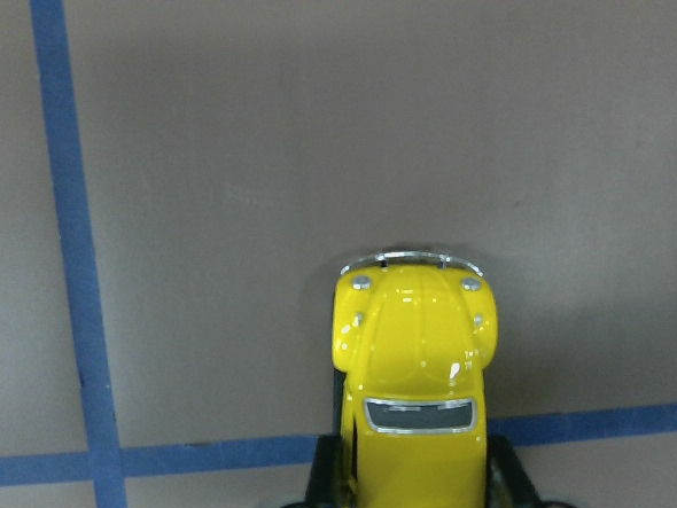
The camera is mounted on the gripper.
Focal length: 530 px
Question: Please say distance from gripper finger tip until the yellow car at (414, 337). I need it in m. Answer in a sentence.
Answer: The Euclidean distance from the gripper fingertips to the yellow car at (414, 337) is 0.044 meters.

